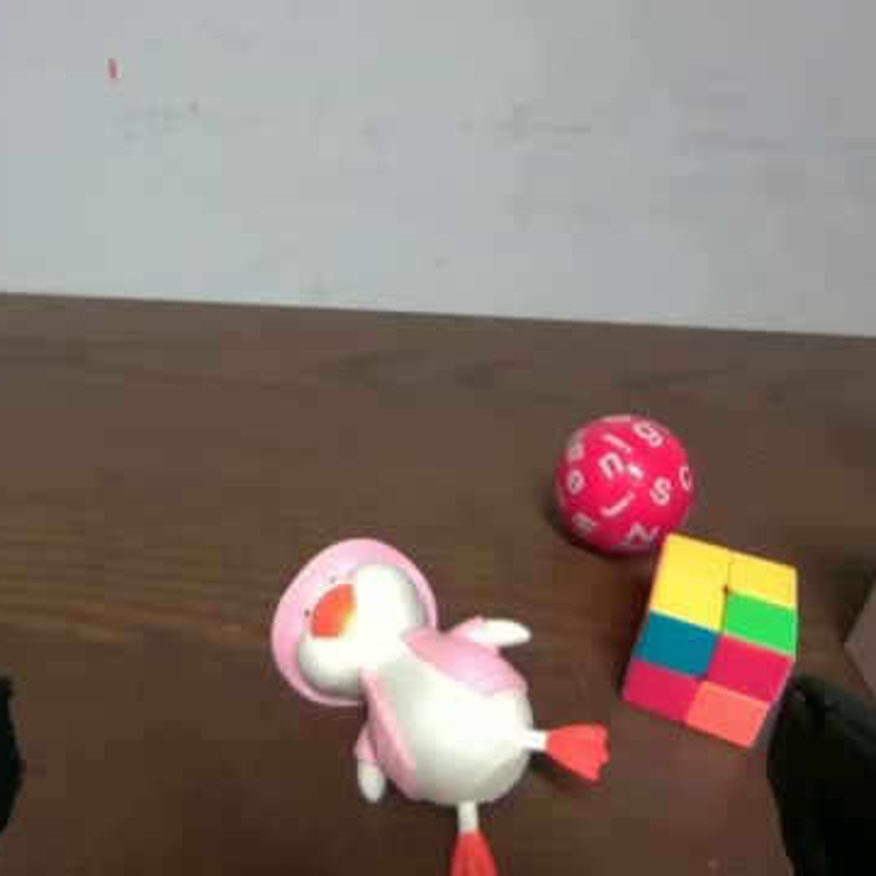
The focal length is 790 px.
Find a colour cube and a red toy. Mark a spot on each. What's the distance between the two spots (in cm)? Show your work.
Colour cube: pixel (709, 667), depth ≈ 27.8 cm
Red toy: pixel (624, 478), depth ≈ 34.5 cm
Difference in the image plane ≈ 6.5 cm
Depth difference = 34.5 - 27.8 = 6.7 cm
Straight-line distance = √(difference in the image plane² + depth difference²) = √(6.5² + 6.7²) = 9.3 cm
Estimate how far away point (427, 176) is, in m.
0.552
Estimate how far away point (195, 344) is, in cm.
55.0
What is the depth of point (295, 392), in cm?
49.9
